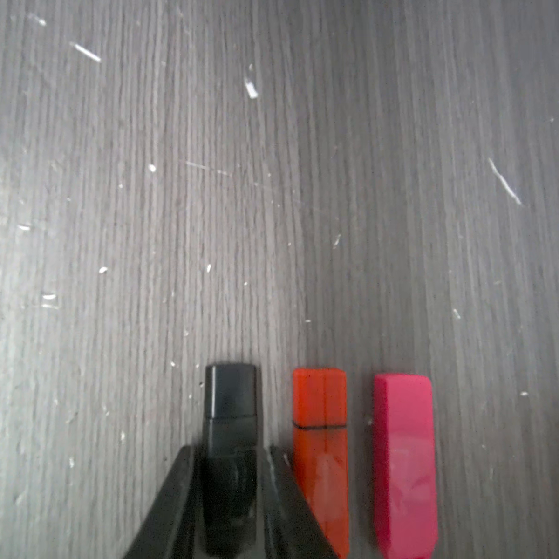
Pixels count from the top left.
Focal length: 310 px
Prompt: If your gaze crosses the photo side to side and lands on the black usb drive at (231,379) earlier than the red drive at (405,494), which edge is it heading toward, left or right?
Response: right

Prompt: Cropping slivers off the image's upper edge, which object is lost sooner, the red drive at (405,494) or the black usb drive at (231,379)?
Response: the black usb drive

Prompt: If someone crossed the red drive at (405,494) over to the gripper's opposite side, would it move left or right as seen by the camera?
Response: left

